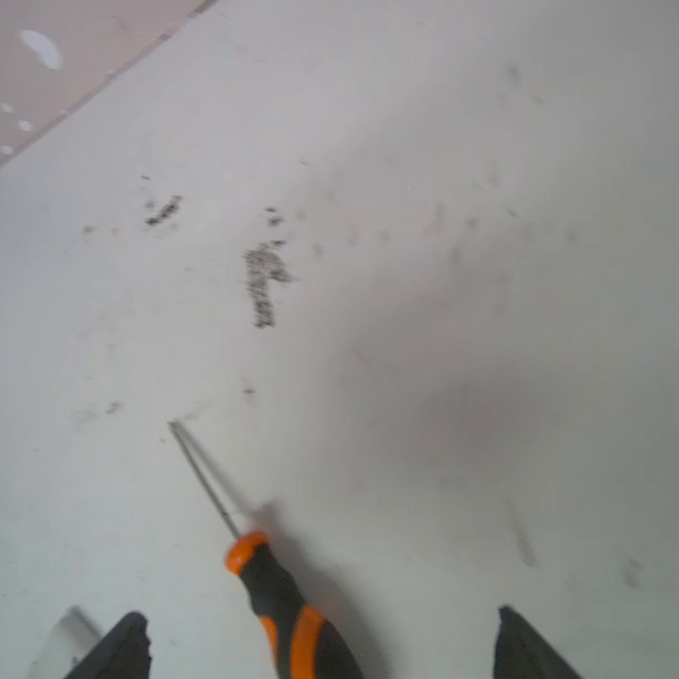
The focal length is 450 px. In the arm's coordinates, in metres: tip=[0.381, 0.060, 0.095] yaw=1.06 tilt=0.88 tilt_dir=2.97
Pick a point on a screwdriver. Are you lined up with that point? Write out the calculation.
Screwdriver: pixel (309, 650)
Going straight down, the gripper lands at: (401, 596)
Error right in the image ≈ -0.028 m
Error up in the image ≈ -0.015 m
Image right, in the arm's axes = (cos(yaw), sin(yaw)) = (cos(1.06), sin(1.06)) = (0.489, 0.872)
Image up, in the arm's axes = (-sin(yaw), cos(yaw)) = (-0.872, 0.489)
Move = error right * image right + error up * image up = -0.028 * (0.489, 0.872) + (-0.015) * (-0.872, 0.489) = (-0.001, -0.032) m
Target = tip + move = (0.381, 0.060) + (-0.001, -0.032) = (0.380, 0.028) m
Distance to move = sqrt((-0.001)^2 + (-0.032)^2) = 0.032 m
Lined up (within 0.02 m)? 0.032 >= 0.02, so no
